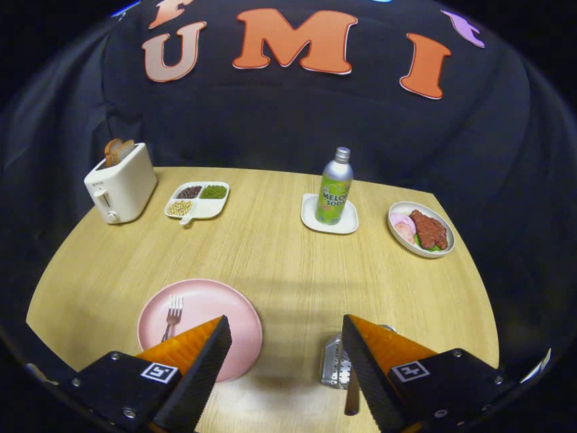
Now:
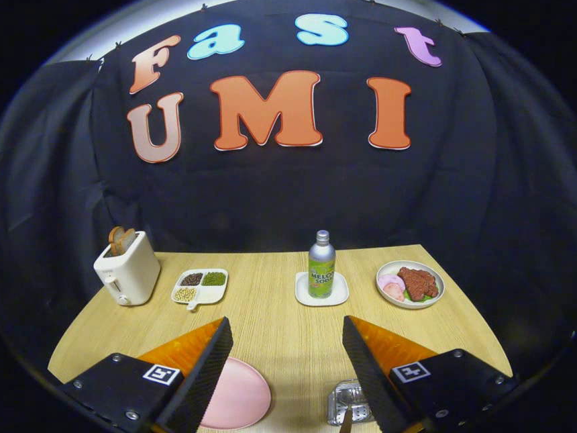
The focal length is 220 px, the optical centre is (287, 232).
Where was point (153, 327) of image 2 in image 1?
[140, 246]
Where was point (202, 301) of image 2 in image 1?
[197, 215]
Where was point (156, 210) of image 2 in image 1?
[160, 126]
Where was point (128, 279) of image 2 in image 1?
[120, 192]
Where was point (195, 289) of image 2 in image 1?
[192, 202]
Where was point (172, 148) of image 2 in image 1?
[186, 67]
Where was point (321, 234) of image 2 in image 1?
[342, 151]
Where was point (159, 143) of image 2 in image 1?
[172, 64]
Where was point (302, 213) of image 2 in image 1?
[317, 136]
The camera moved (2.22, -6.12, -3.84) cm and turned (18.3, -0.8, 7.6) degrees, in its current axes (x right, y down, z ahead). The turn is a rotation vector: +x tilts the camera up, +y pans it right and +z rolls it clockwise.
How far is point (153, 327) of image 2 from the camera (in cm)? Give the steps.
Same point in image 1: (140, 246)
Lens distortion: too large to triangulate
Depth by eye ≈ 41.3 cm
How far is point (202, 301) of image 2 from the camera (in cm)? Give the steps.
Same point in image 1: (197, 215)
Lens distortion: too large to triangulate
Depth by eye ≈ 49.9 cm
